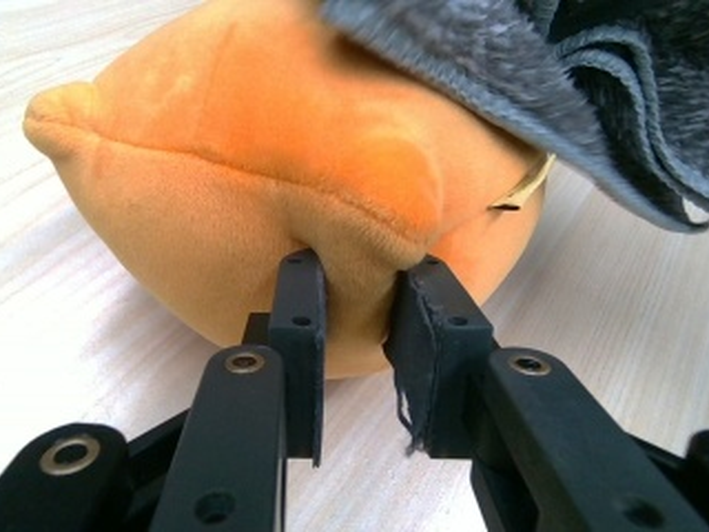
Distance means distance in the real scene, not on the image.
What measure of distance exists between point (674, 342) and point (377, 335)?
0.582 feet

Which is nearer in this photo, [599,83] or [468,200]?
[468,200]

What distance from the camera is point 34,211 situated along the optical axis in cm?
17.6

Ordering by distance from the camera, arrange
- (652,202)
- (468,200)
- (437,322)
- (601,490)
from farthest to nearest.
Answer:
(652,202), (468,200), (437,322), (601,490)

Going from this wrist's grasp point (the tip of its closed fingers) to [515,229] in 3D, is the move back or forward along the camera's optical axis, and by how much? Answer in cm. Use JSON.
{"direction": "forward", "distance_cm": 2.1}

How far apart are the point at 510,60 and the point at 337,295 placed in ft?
0.236

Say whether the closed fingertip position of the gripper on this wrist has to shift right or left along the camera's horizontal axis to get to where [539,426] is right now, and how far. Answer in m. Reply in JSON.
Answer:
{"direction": "right", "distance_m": 0.022}

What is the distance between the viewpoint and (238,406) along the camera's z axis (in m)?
0.061

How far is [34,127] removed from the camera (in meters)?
0.095

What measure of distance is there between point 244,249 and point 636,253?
22.1 cm

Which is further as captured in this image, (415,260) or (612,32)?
(612,32)

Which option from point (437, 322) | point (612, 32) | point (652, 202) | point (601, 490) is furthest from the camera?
point (652, 202)

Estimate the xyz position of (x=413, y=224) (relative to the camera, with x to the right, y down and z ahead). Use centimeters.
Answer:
(1.1, -0.8, 9.0)

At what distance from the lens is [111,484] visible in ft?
0.171

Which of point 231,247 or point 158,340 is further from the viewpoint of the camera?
point 158,340

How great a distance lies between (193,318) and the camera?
11.8 centimetres

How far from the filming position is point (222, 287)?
0.336ft

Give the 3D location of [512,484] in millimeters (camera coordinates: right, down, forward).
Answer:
(22, 31, 70)

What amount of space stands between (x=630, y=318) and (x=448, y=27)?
16.6cm

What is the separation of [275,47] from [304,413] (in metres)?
0.082

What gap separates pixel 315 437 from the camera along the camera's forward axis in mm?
81

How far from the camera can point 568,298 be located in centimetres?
21.9

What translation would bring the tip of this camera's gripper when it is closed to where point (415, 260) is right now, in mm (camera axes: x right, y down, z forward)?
(11, -9, -21)

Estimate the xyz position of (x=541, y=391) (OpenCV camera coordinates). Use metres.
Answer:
(0.025, 0.017, 0.066)

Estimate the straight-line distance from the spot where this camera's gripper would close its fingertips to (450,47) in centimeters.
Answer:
6.3

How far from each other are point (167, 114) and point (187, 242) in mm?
26

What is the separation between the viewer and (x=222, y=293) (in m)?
0.104
